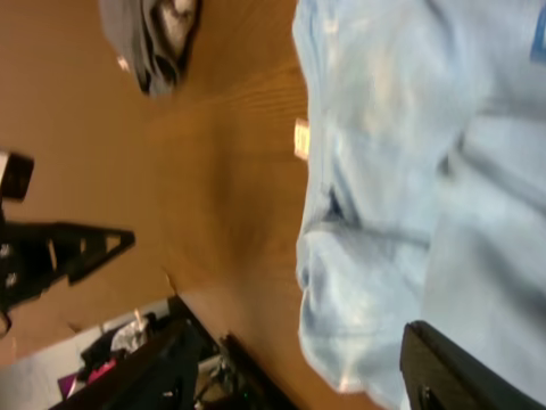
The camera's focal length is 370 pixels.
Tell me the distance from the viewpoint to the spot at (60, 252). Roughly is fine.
About 30 cm

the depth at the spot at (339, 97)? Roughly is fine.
About 23 cm

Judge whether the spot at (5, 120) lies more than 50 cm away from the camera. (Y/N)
Y

